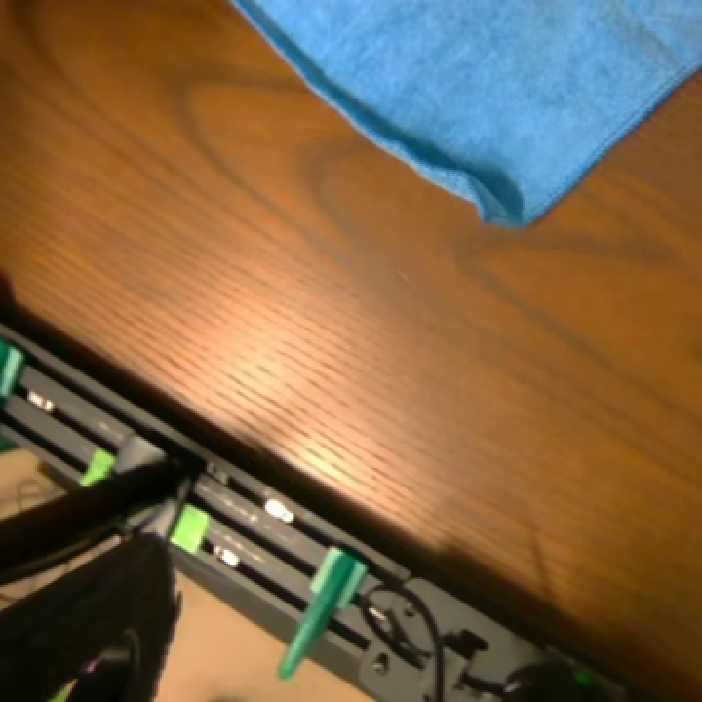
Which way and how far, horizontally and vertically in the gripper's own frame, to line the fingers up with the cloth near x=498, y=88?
right 1.0 inches, up 2.3 inches
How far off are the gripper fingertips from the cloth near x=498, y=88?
~11.3 inches
